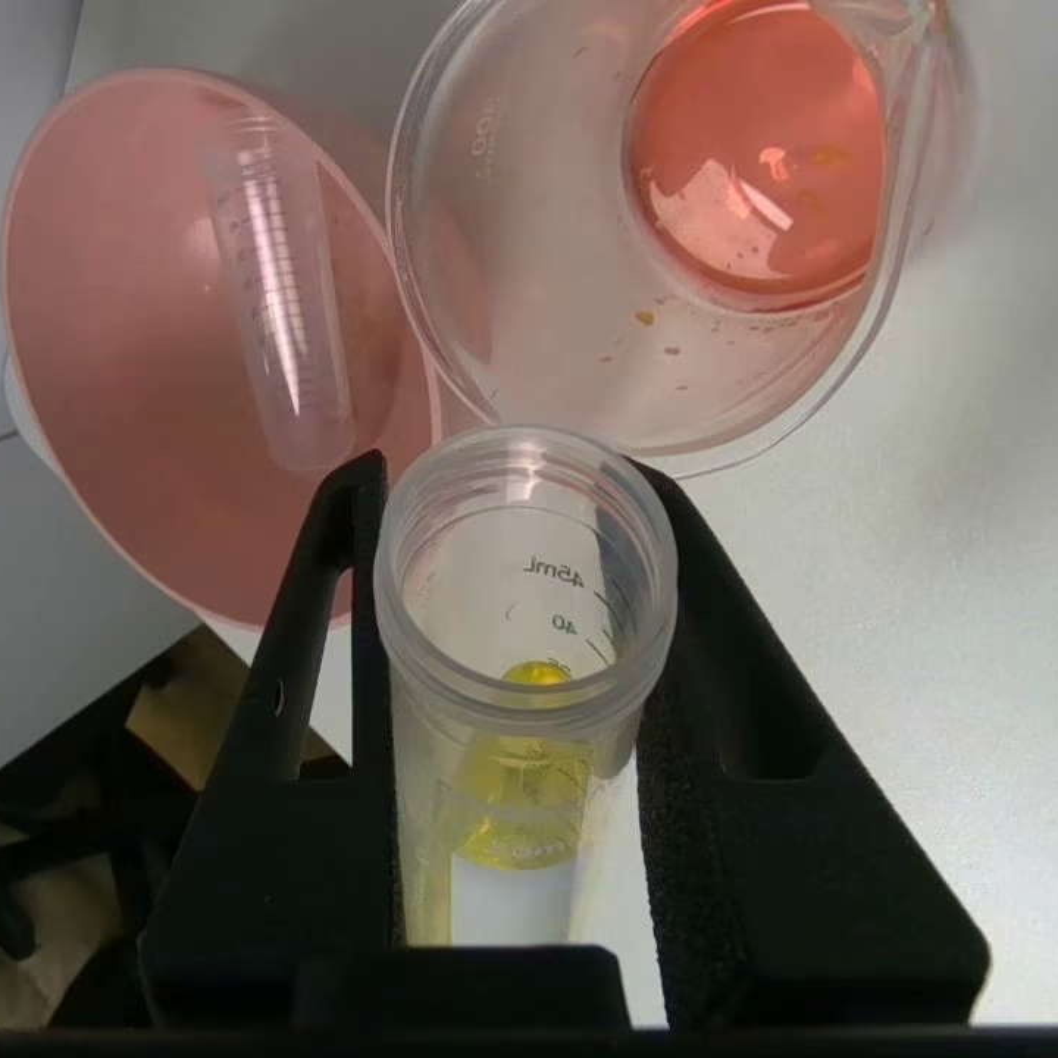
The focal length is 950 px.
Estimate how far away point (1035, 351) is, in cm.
21.1
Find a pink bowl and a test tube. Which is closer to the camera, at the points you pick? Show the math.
Pink bowl: at (118, 313), depth ~ 29.9 cm
Test tube: at (262, 159), depth ~ 24.6 cm
Compare the depths: 24.6 < 29.9
Answer: test tube
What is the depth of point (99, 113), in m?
0.23
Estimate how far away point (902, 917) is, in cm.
6.6
